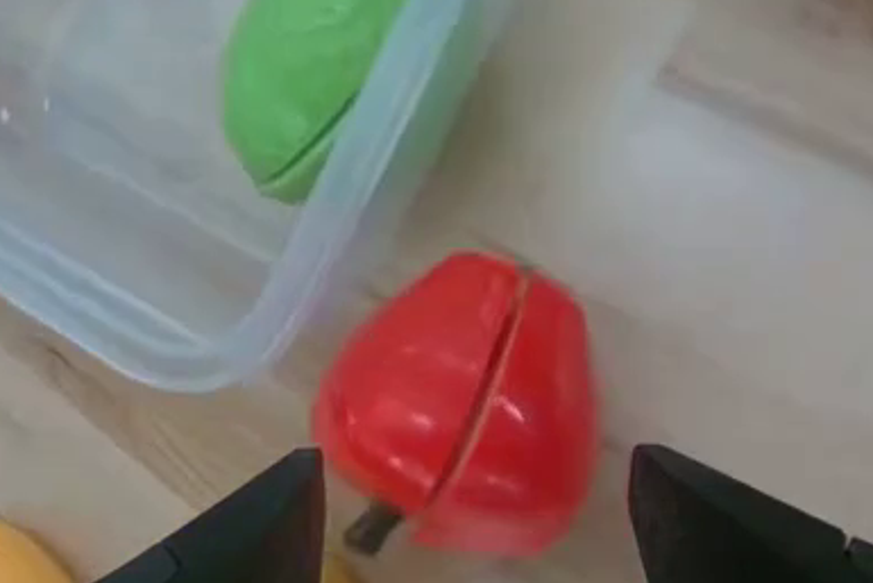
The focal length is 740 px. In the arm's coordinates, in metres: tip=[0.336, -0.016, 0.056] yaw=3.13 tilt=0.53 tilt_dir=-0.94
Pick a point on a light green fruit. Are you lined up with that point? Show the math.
Light green fruit: at (327, 1)
Going straight down, the gripper lands at: (514, 458)
Gap right in the picture ~ -0.037 m
Gap up in the picture ~ 0.090 m
Picture right, in the arm's axes = (cos(yaw), sin(yaw)) = (cos(3.13), sin(3.13)) = (-1.000, 0.012)
Picture up, in the arm's axes = (-sin(yaw), cos(yaw)) = (-0.012, -1.000)
Move = gap right * picture right + gap up * picture up = -0.037 * (-1.000, 0.012) + 0.090 * (-0.012, -1.000) = (0.036, -0.090) m
Goal = tip + move = (0.336, -0.016) + (0.036, -0.090) = (0.372, -0.106) m
Length of the move = sqrt(0.036**2 + (-0.090)**2) = 0.097 m
Lined up (within 0.02 m)? 0.097 >= 0.02, so no
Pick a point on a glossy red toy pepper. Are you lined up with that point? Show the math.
Glossy red toy pepper: at (454, 420)
Going straight down, the gripper lands at: (514, 458)
Gap right in the picture ~ -0.010 m
Gap up in the picture ~ 0.006 m
Picture right, in the arm's axes = (cos(yaw), sin(yaw)) = (cos(3.13), sin(3.13)) = (-1.000, 0.012)
Picture up, in the arm's axes = (-sin(yaw), cos(yaw)) = (-0.012, -1.000)
Move = gap right * picture right + gap up * picture up = -0.010 * (-1.000, 0.012) + 0.006 * (-0.012, -1.000) = (0.010, -0.006) m
Goal = tip + move = (0.336, -0.016) + (0.010, -0.006) = (0.346, -0.022) m
Length of the move = sqrt(0.010**2 + (-0.006)**2) = 0.012 m
Lined up (within 0.02 m)? 0.012 < 0.02, so yes
